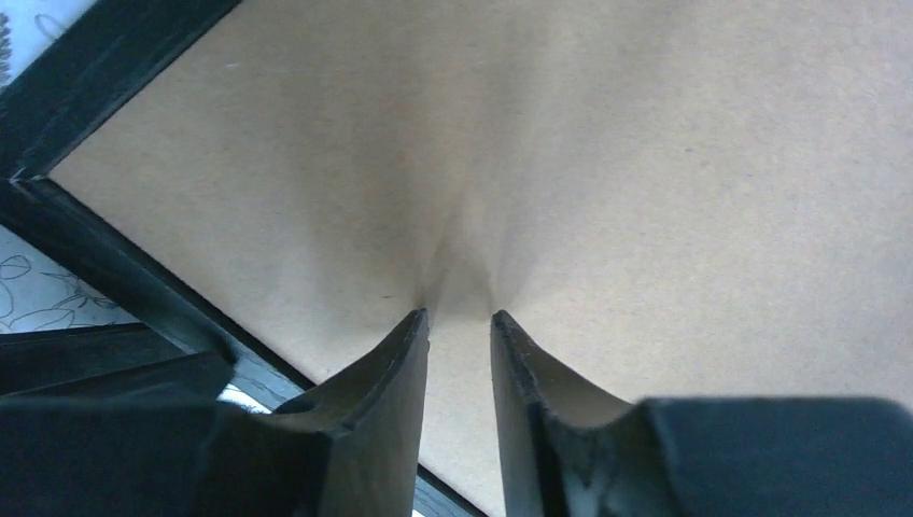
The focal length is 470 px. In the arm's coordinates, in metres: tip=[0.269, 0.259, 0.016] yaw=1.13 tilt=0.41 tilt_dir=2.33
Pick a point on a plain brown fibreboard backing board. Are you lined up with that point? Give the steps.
Plain brown fibreboard backing board: at (613, 167)
Going straight down, the gripper lands at: (455, 309)
Gap right in the image ≈ 0.049 m
Gap up in the image ≈ 0.046 m
Image right, in the arm's axes = (cos(yaw), sin(yaw)) = (cos(1.13), sin(1.13)) = (0.427, 0.904)
Image up, in the arm's axes = (-sin(yaw), cos(yaw)) = (-0.904, 0.427)
Move = gap right · image right + gap up · image up = 0.049 · (0.427, 0.904) + 0.046 · (-0.904, 0.427) = (-0.021, 0.064) m
Goal = tip + move = (0.269, 0.259) + (-0.021, 0.064) = (0.248, 0.323) m
Distance to move = √((-0.021)² + 0.064²) = 0.067 m
Lined up (within 0.02 m)? 0.067 ≥ 0.02, so no
